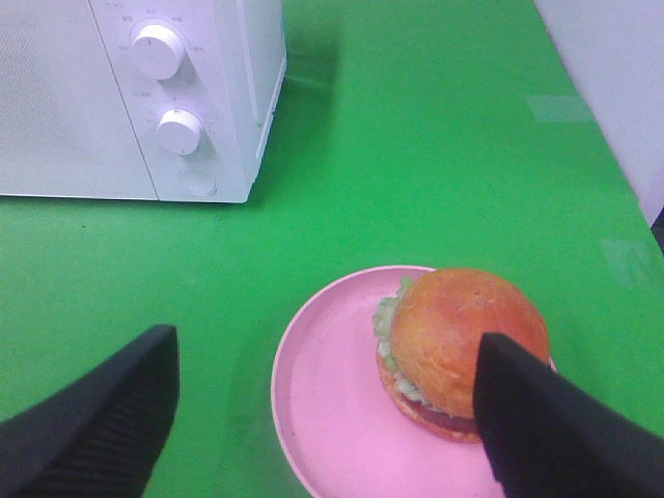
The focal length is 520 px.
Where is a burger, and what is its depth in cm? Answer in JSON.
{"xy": [458, 342], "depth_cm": 31.1}
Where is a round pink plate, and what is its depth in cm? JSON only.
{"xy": [332, 415], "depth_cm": 37.9}
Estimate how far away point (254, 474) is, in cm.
35.7
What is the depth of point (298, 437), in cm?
36.2
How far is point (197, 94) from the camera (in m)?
0.43
